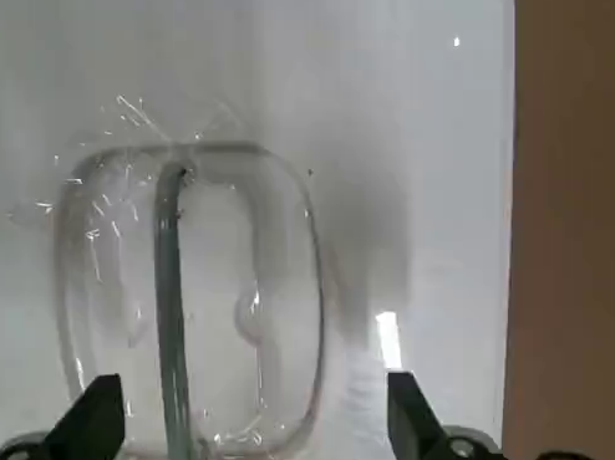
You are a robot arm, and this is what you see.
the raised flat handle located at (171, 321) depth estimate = 171 mm
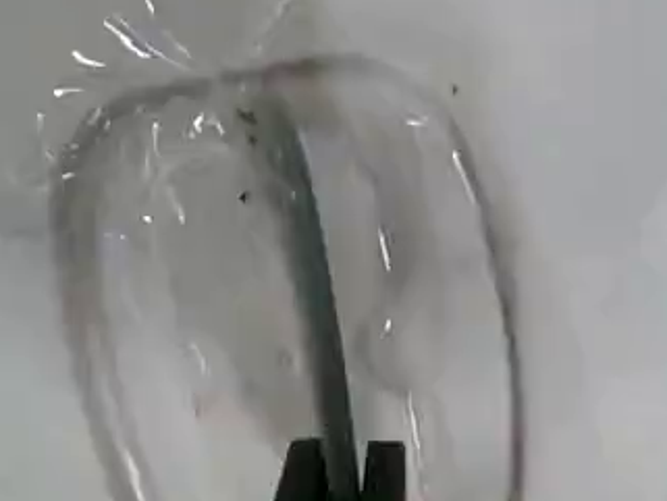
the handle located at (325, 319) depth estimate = 175 mm
